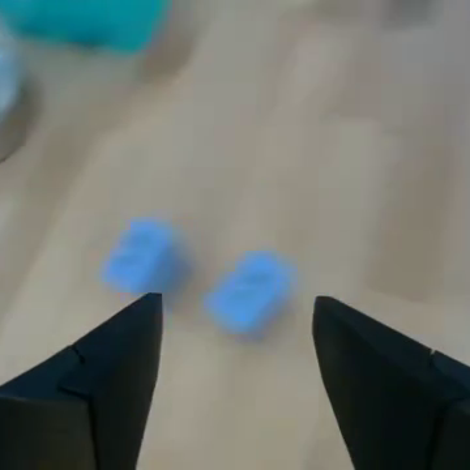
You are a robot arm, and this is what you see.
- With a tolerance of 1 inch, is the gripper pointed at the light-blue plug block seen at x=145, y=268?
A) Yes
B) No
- B) No
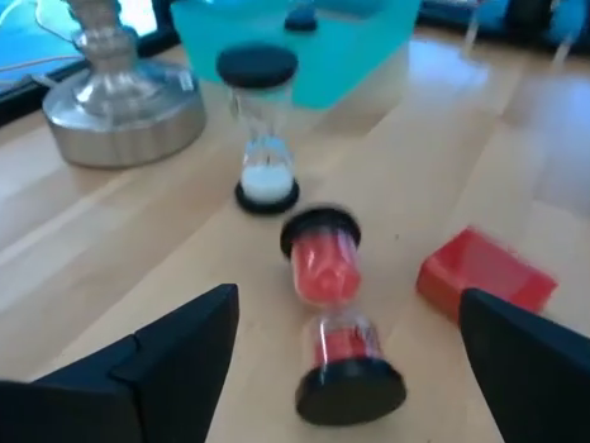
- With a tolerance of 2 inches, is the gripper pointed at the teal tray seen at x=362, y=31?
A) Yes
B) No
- B) No
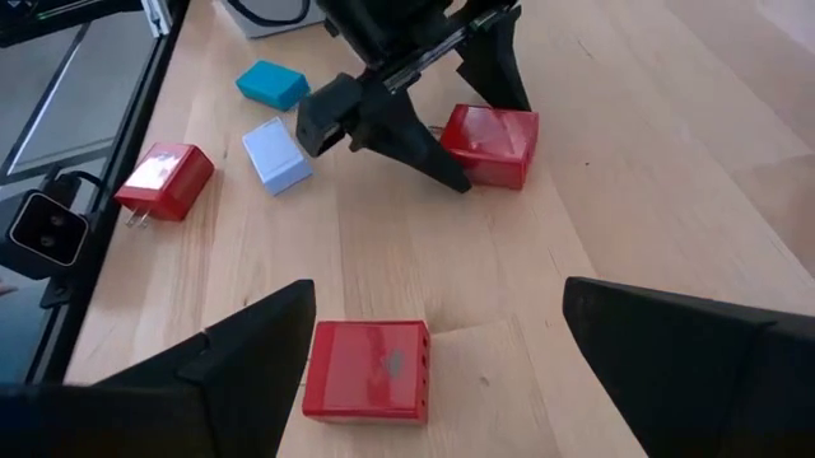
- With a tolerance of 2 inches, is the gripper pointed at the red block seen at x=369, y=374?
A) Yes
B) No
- B) No
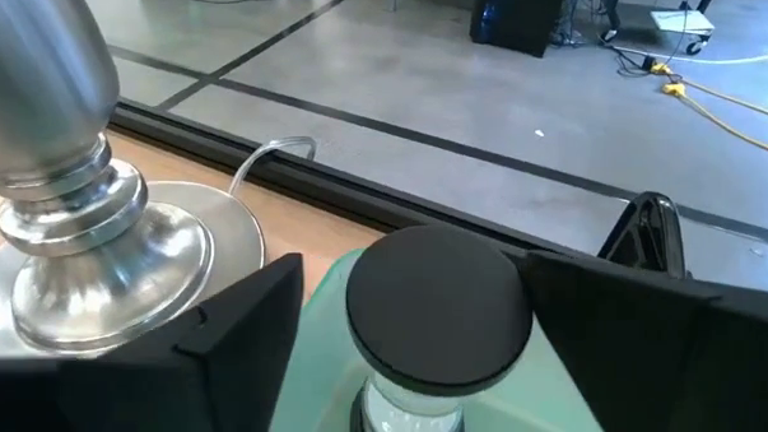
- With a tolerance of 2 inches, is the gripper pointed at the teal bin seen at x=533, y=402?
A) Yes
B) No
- B) No
